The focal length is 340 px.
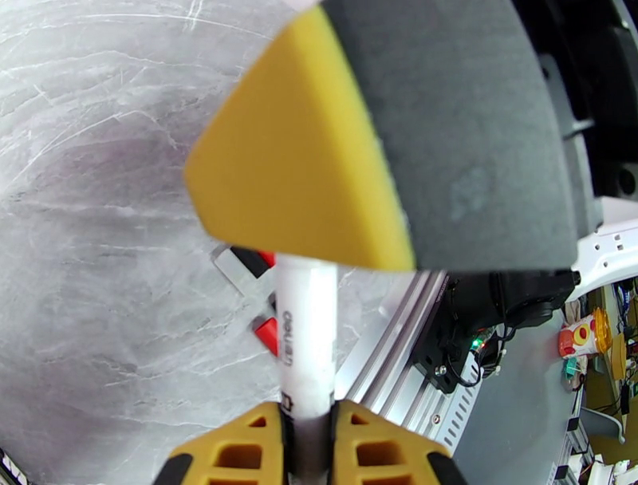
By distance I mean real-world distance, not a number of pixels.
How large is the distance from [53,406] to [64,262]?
0.100 m

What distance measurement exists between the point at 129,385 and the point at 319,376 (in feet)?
0.549

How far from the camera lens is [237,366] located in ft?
0.724

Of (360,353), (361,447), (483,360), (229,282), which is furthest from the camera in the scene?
(483,360)

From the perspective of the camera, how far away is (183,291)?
8.72 inches

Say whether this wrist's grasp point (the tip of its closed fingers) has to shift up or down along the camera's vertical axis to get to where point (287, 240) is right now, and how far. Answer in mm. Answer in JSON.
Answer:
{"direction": "up", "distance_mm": 50}

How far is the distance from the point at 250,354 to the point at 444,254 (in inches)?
8.32

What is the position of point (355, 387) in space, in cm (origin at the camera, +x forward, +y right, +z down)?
(26.1, 3.6, 11.2)

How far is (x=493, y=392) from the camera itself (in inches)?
13.58

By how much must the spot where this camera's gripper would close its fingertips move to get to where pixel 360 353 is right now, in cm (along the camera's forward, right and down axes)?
(18.5, 3.9, 3.9)

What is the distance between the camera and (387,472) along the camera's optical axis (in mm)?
58

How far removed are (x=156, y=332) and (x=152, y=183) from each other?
11.4 centimetres

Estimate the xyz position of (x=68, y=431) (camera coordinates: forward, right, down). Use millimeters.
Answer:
(142, -156, 115)

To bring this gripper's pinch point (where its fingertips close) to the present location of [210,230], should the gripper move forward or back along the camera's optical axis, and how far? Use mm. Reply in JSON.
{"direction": "back", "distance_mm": 31}

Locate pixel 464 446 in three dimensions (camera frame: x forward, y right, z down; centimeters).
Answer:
(29.1, 16.9, 21.5)

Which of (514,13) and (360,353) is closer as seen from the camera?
(514,13)

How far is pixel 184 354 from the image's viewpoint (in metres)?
0.206

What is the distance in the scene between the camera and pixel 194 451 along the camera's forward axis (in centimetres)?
6.3

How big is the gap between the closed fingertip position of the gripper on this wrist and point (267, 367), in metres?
0.150

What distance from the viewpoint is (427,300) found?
13.44 inches

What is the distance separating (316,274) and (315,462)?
0.055 metres

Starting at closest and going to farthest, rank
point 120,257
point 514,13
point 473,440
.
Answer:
point 514,13 < point 120,257 < point 473,440

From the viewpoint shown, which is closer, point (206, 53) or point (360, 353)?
point (360, 353)

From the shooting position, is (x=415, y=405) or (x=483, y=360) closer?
(x=415, y=405)

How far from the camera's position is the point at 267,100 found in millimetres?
39

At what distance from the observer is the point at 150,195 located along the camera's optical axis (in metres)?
0.233

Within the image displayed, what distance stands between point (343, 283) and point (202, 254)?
0.405ft
